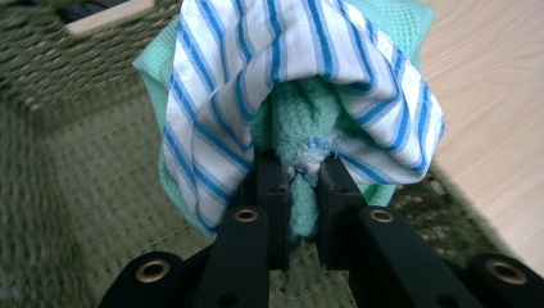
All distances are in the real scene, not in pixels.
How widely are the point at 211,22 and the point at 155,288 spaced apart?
8.6 centimetres

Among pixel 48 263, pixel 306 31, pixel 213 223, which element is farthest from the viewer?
pixel 48 263

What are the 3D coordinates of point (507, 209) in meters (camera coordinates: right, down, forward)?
(0.232, 0.055, 0.270)

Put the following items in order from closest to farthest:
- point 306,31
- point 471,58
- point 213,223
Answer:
1. point 306,31
2. point 213,223
3. point 471,58

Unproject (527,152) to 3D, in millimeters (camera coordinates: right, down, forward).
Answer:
(275, -1, 294)

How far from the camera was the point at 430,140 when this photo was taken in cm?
9.4

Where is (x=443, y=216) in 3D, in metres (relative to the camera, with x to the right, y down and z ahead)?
(0.106, 0.039, 0.170)

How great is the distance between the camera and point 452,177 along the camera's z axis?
11.08 inches

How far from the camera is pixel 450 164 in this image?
287 mm

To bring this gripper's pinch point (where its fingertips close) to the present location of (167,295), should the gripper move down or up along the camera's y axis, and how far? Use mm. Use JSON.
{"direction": "down", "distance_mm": 20}

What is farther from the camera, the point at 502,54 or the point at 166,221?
the point at 502,54

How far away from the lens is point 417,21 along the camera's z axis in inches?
4.12

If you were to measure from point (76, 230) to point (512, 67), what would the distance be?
51.2 cm

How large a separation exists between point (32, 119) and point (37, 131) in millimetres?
14

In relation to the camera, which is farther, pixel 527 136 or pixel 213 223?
pixel 527 136

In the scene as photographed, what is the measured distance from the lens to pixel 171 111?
97 millimetres

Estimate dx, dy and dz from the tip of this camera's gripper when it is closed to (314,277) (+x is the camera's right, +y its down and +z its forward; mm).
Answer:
(28, 102, 129)

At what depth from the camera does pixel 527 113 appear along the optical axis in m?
0.313

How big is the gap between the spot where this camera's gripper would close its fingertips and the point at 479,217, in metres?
0.110

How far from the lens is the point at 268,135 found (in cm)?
10.1

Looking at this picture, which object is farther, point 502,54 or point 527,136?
point 502,54

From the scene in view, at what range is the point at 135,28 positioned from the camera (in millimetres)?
275

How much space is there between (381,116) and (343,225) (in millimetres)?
34

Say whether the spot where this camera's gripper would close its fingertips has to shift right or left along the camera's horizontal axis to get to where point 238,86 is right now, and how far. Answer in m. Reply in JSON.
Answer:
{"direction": "left", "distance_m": 0.020}

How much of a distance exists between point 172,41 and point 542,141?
1.259 feet

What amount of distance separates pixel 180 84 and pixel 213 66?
0.044 ft

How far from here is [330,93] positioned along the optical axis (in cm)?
8.9
